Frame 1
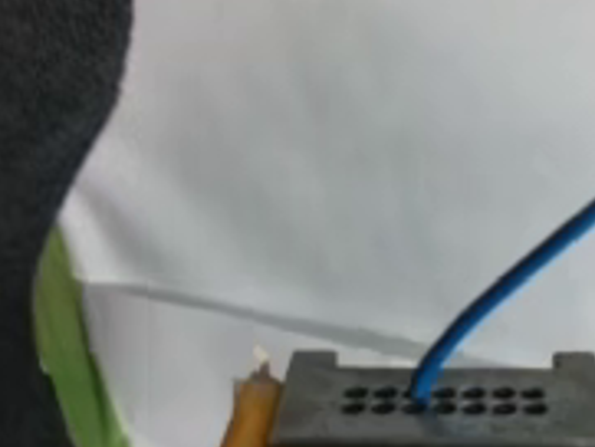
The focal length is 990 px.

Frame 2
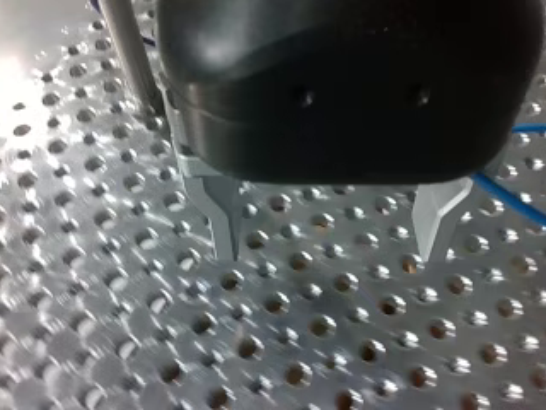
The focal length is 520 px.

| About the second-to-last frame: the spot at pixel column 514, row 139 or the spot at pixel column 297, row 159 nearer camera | spot at pixel column 514, row 139 |
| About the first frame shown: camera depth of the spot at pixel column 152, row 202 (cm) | 52.5 |
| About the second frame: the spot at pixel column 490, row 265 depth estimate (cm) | 20.5 |
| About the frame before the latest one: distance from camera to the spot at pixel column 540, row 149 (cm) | 38.8 |
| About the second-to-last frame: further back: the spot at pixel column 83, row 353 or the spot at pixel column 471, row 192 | spot at pixel column 83, row 353 |
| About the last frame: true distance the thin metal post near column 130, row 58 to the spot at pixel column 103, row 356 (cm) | 11.8 |
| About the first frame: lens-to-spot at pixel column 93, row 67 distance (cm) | 48.2 |
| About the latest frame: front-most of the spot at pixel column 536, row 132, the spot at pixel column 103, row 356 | spot at pixel column 103, row 356 |
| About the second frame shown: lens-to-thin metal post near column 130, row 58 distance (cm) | 21.7 |
